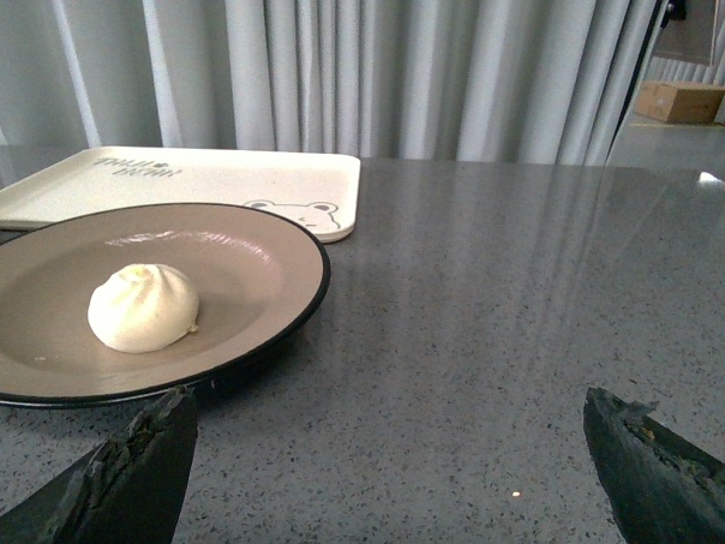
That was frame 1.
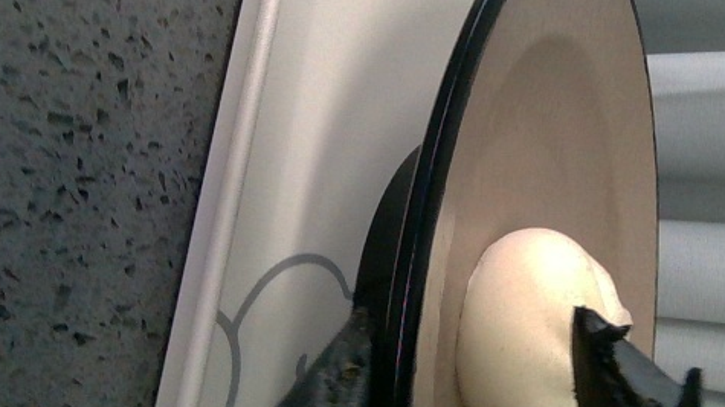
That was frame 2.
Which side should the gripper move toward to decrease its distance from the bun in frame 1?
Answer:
left
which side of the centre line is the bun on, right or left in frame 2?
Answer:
right
